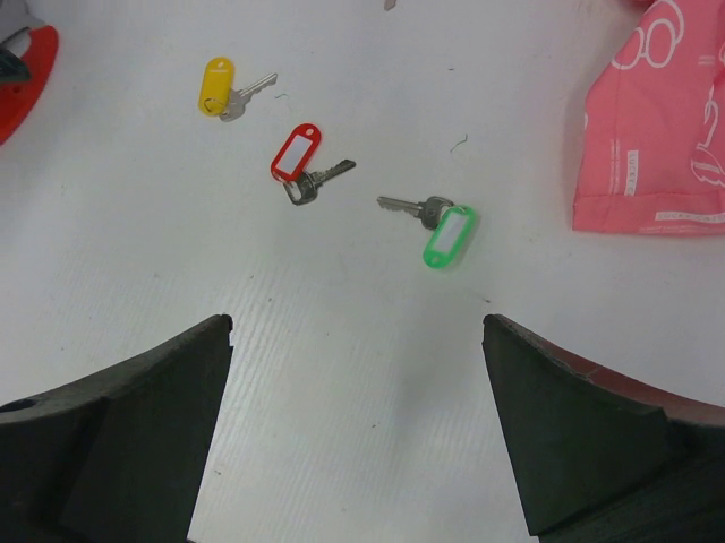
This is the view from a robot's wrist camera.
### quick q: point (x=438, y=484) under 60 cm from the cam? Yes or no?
yes

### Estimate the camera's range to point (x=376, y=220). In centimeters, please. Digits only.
30.3

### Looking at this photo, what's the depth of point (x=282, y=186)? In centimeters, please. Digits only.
31.3

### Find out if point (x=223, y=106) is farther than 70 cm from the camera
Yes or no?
no

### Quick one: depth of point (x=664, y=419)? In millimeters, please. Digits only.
64

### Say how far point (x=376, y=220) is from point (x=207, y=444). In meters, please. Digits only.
0.204

